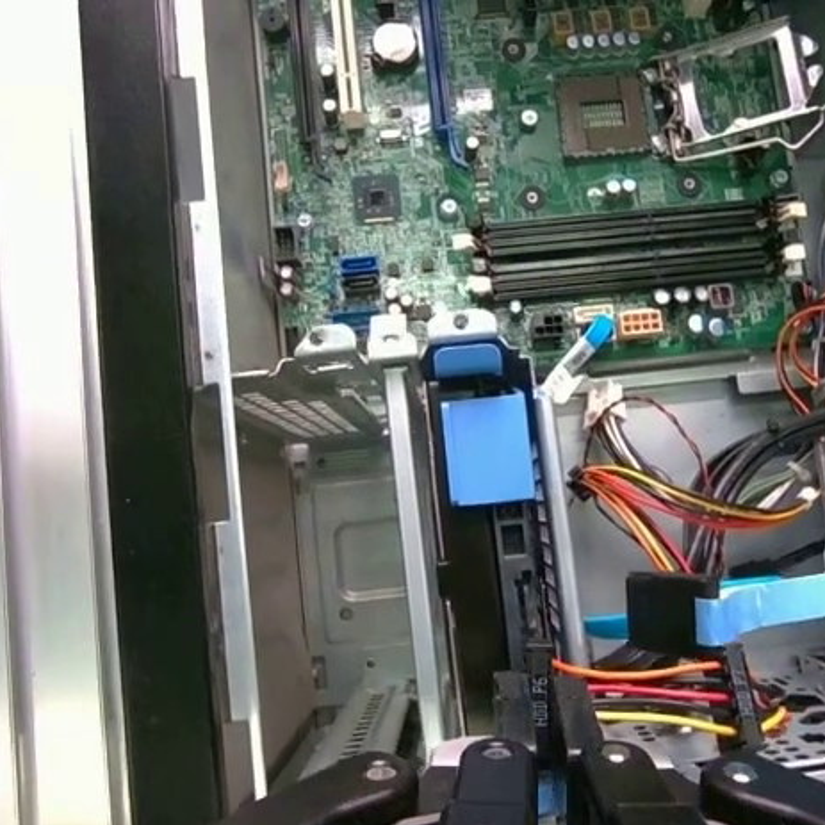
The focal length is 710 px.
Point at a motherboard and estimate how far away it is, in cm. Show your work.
Pixel: (469, 155)
Endpoints: (271, 183), (790, 183)
Apparent size = 790 - 271 = 519 px
Physical size ≈ 24.5 cm
Distance from the camera = focal length · physical size / apparent size = 710 · 24.5 / 519 = 33.5 cm
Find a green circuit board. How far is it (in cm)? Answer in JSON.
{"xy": [508, 70], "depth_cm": 33.7}
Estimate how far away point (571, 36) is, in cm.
33.5
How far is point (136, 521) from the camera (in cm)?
15.4
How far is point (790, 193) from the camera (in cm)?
33.7
